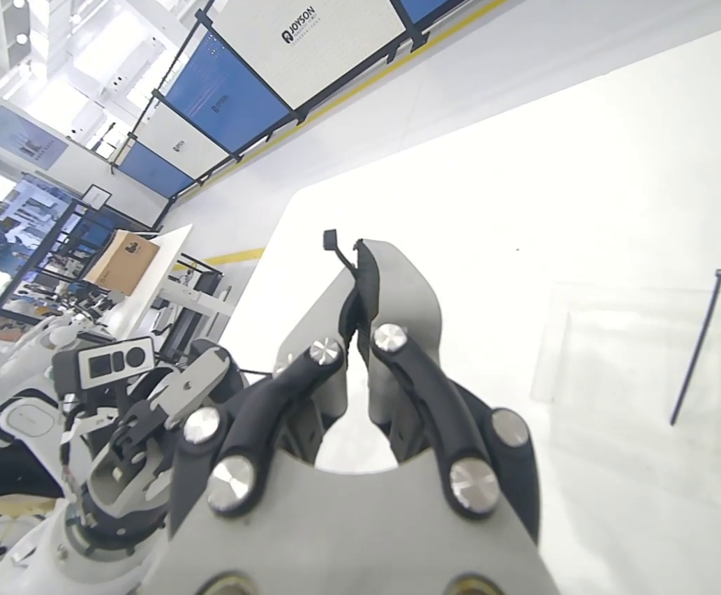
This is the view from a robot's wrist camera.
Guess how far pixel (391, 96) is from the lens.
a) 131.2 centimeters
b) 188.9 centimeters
b

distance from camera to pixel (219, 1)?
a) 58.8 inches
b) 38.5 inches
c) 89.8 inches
c

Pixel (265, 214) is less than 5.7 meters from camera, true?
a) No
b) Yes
b

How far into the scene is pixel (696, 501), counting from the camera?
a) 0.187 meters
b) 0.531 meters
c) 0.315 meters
a

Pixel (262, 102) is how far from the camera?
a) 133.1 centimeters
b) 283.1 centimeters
b

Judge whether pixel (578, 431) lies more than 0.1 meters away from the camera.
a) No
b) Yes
b

